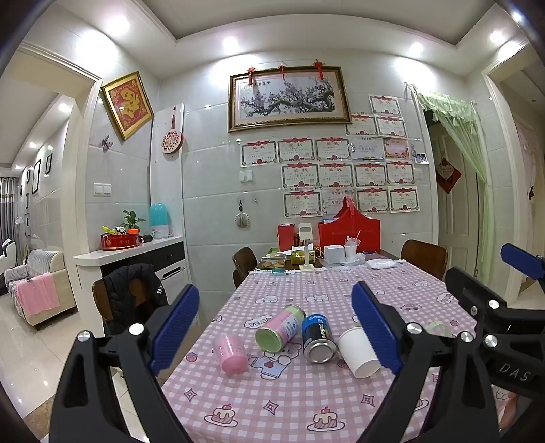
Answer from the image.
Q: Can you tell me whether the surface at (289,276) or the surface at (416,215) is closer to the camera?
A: surface at (289,276)
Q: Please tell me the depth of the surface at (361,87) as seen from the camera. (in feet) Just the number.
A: 4.5
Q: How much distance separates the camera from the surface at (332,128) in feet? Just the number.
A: 4.7
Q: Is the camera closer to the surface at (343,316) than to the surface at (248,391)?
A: nope
